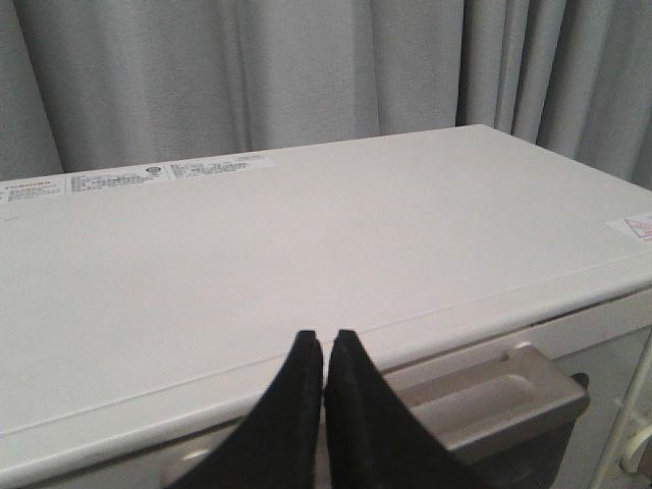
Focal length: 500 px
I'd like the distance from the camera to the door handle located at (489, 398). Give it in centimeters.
The depth of the door handle located at (489, 398) is 16.4 cm.

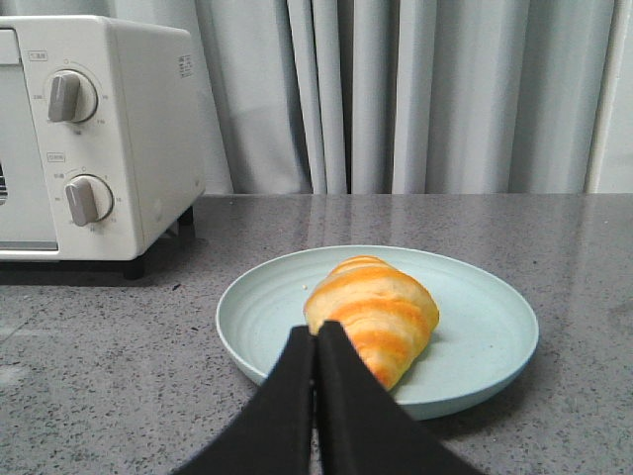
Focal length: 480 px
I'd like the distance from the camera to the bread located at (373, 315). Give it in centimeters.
The depth of the bread located at (373, 315) is 27.4 cm.

